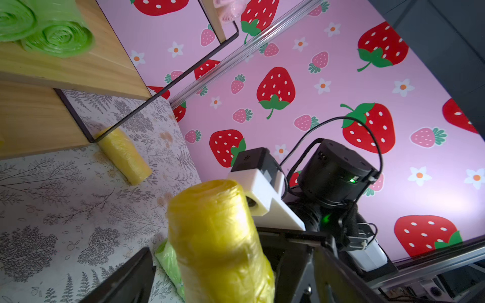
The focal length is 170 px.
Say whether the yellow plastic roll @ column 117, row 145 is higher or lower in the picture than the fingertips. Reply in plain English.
The yellow plastic roll @ column 117, row 145 is higher in the picture.

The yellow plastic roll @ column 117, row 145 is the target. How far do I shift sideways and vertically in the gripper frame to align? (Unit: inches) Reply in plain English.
In the end effector's frame, pointing the fingers straight at the yellow plastic roll @ column 117, row 145 calls for a shift of 10.3 in to the left and 2.3 in down.

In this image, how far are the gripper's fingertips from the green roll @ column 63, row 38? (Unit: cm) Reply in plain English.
Distance from the claw tips to the green roll @ column 63, row 38 is estimated at 23.7 cm.

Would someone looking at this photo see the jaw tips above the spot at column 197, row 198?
No.

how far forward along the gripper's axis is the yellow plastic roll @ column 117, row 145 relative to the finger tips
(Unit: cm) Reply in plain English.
For the fingertips to be even with the yellow plastic roll @ column 117, row 145, the arm must advance 27.9 cm.

